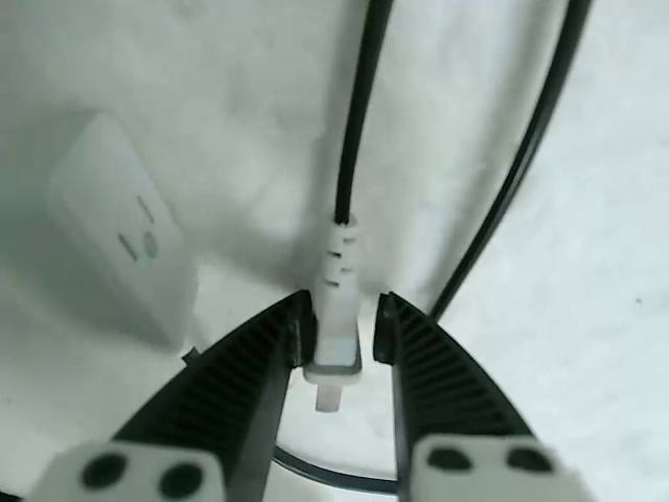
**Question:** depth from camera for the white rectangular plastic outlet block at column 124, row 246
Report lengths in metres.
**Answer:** Approx. 0.091 m

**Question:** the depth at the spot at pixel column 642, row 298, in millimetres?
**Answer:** Approx. 117 mm

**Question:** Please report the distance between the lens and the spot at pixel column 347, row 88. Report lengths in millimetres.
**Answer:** Approx. 89 mm

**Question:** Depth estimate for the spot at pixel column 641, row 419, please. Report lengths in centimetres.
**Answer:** Approx. 14.7 cm

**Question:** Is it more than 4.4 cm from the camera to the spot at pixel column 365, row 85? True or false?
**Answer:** True

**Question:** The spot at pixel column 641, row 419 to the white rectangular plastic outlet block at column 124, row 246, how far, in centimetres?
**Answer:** Approx. 15.5 cm

